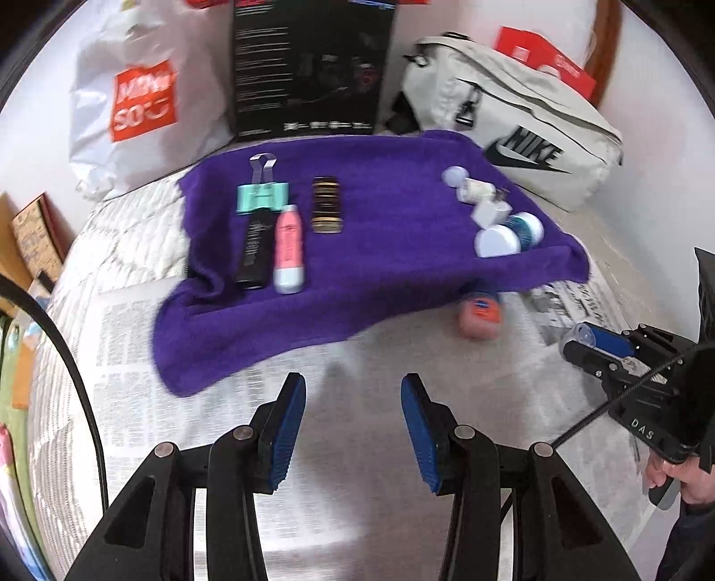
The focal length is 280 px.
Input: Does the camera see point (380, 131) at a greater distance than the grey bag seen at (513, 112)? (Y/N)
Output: Y.
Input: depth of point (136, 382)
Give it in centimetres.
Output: ~13.3 centimetres.
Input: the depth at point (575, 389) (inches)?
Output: ~6.3 inches.
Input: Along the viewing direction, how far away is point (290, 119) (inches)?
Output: ~12.0 inches.
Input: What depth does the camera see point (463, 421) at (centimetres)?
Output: ~14.6 centimetres.
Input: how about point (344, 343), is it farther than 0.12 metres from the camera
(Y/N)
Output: Y.
